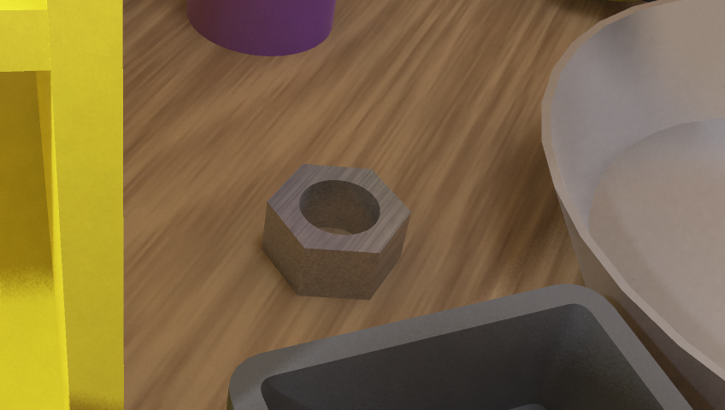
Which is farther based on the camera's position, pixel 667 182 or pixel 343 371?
pixel 667 182

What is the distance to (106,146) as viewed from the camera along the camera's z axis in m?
0.16

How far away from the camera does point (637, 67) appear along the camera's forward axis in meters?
0.40

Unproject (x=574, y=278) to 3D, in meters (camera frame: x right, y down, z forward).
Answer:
(0.069, 0.024, 0.347)

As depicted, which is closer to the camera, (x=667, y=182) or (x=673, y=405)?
(x=673, y=405)

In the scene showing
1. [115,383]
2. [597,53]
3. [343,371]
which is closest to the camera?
[115,383]

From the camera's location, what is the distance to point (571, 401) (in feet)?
0.95

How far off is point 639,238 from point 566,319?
0.09m

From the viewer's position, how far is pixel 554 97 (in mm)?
344

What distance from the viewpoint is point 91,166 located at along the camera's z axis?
0.16 meters

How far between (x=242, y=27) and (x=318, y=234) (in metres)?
0.12

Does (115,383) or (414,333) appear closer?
(115,383)

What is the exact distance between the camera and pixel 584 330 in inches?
10.90

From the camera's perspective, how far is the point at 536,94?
0.42 m

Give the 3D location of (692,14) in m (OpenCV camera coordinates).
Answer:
(0.127, -0.073, 0.409)

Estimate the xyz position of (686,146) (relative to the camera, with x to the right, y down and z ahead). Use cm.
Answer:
(12.3, -2.2, 40.5)

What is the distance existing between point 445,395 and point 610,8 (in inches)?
10.45

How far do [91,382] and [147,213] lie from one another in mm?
152

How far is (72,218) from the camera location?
0.17 metres

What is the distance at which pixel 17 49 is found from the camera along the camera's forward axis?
0.14 m

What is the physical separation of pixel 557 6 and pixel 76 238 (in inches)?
13.84

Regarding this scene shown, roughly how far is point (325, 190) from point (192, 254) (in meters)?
0.05

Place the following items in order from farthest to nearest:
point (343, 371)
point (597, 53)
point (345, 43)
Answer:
point (345, 43) → point (597, 53) → point (343, 371)
